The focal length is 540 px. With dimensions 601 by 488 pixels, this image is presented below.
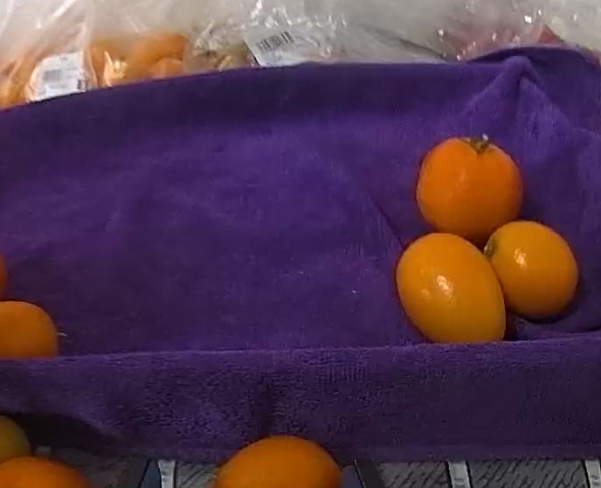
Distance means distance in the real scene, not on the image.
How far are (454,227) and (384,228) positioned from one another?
27 millimetres

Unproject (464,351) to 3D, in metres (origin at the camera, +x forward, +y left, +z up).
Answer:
(0.128, -0.041, -0.025)

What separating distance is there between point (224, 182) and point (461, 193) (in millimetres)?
113

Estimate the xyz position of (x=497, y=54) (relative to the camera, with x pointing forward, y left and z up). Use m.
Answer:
(0.297, -0.119, 0.117)

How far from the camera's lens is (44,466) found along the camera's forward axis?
117mm

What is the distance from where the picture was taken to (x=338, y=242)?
213 mm

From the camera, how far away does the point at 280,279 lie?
0.648ft

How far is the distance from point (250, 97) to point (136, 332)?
0.516ft

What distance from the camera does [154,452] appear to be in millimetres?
140

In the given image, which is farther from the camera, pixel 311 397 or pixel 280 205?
pixel 280 205

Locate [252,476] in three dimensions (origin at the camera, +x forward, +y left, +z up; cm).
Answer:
(11.5, 1.0, -5.3)

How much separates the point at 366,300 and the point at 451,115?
142mm

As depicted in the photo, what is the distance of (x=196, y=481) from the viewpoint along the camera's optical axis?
139 mm

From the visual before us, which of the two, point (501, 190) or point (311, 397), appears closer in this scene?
point (311, 397)

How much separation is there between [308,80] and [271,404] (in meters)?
0.20

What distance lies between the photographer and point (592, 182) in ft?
0.65

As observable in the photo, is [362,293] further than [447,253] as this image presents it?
Yes

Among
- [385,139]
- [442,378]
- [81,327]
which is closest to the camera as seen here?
[442,378]

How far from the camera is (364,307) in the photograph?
0.18 metres

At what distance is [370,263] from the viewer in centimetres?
20.1

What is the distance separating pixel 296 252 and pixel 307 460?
102 mm

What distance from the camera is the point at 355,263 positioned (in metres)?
0.20

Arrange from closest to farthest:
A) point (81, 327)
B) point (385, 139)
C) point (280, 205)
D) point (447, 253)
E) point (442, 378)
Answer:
point (442, 378) → point (447, 253) → point (81, 327) → point (280, 205) → point (385, 139)
